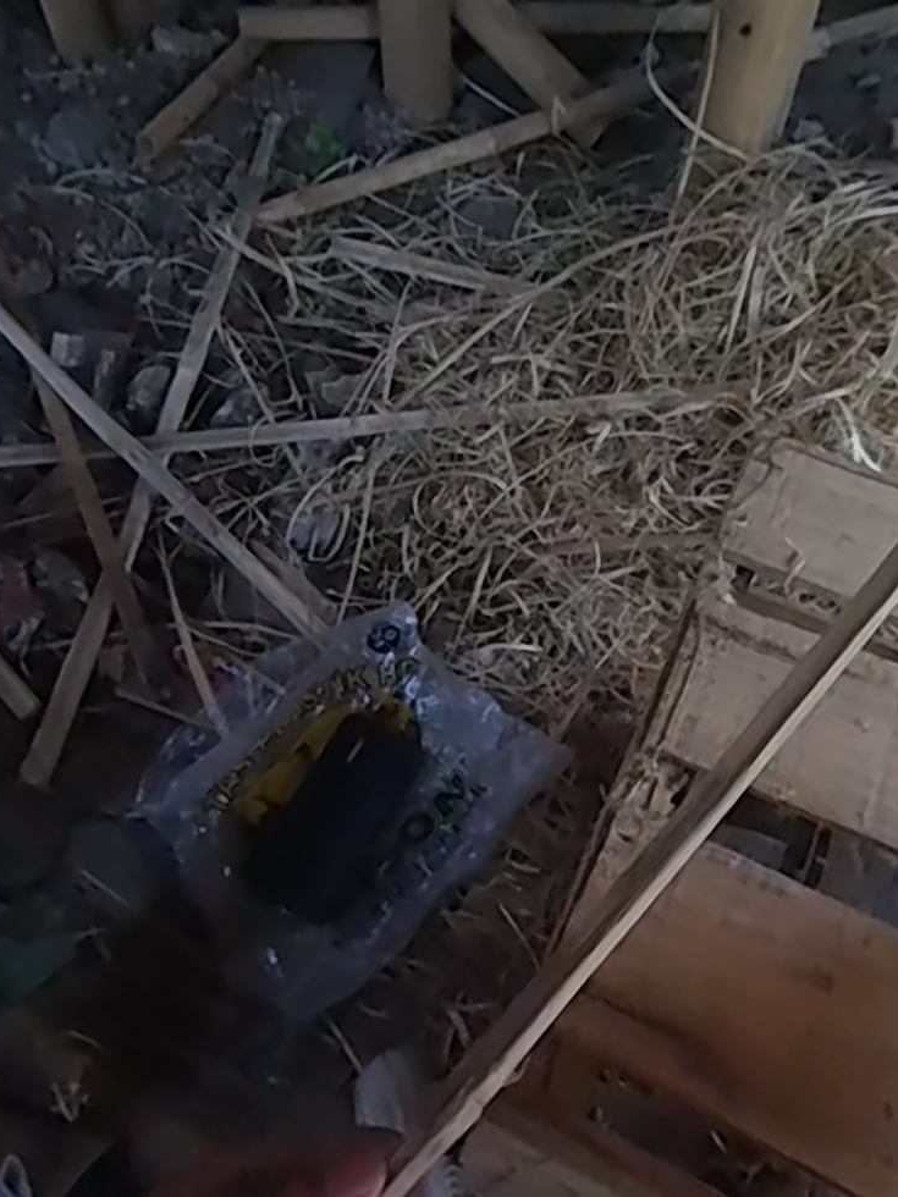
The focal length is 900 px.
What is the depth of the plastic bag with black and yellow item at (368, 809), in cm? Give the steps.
Edges: (492, 698), (230, 977)
True span ≈ 31.2 cm
Span in the image = √((492 − 230)² + (977 − 698)²) = 383 px
Distance from the camera = focal length × true span ÷ span in the image = 900 × 31.2 ÷ 383 = 73.3 cm
